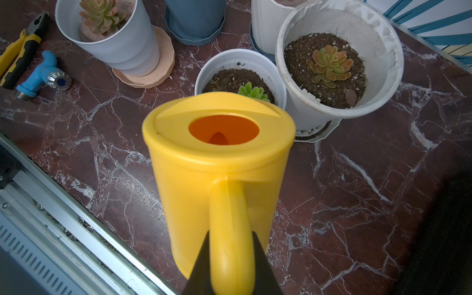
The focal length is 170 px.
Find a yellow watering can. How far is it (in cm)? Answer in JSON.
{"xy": [204, 189], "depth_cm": 7.7}
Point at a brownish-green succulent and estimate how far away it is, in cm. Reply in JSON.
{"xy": [330, 65], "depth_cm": 24.1}
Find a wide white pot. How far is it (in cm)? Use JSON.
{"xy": [233, 58], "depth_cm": 25.9}
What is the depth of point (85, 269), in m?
0.302
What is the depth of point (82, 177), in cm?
33.1
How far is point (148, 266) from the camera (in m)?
0.306
